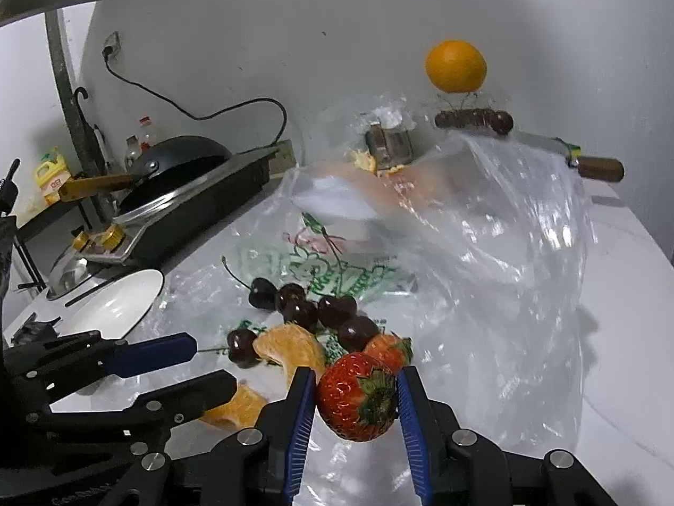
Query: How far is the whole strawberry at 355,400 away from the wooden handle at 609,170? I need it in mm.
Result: 370 mm
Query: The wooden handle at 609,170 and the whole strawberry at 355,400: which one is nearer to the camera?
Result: the whole strawberry
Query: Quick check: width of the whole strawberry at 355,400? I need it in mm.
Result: 30 mm
